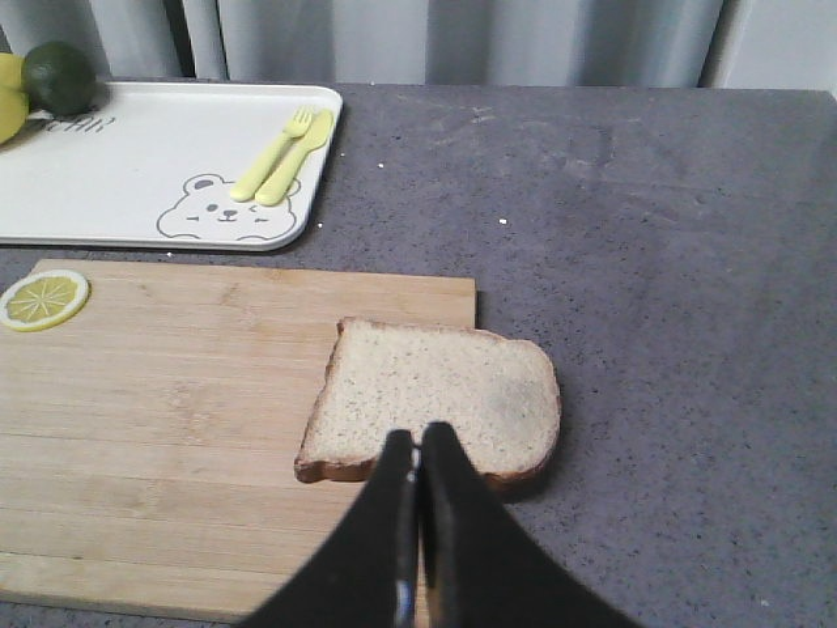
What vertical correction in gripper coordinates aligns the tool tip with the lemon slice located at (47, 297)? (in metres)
For the arm to point straight at the lemon slice located at (47, 297), its up/down shift in the gripper frame is 0.084 metres down.

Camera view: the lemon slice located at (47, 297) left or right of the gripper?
Relative to my fingers, the lemon slice located at (47, 297) is on my left.

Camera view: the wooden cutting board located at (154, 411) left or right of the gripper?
Relative to my fingers, the wooden cutting board located at (154, 411) is on my left.

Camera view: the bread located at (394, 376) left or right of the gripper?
Relative to my fingers, the bread located at (394, 376) is on my left.

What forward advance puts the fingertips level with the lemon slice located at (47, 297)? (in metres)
The approach depth from the fingertips to the lemon slice located at (47, 297) is about 0.316 metres.

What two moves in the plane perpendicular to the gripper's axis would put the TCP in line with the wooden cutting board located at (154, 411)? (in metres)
Aligning the claw with the wooden cutting board located at (154, 411) in gripper coordinates takes 0.157 metres left and 0.124 metres down.

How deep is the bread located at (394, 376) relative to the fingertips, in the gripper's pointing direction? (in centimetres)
Only counting the approach direction, the bread located at (394, 376) is forward of the fingertip plane by 23.6 centimetres.

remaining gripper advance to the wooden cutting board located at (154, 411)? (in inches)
Projected onto the approach axis, the distance from the fingertips to the wooden cutting board located at (154, 411) comes to 9.2 inches.

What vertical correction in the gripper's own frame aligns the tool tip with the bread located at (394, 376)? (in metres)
The gripper's vertical error to the bread located at (394, 376), expressed in its own frame, is 0.102 metres down.

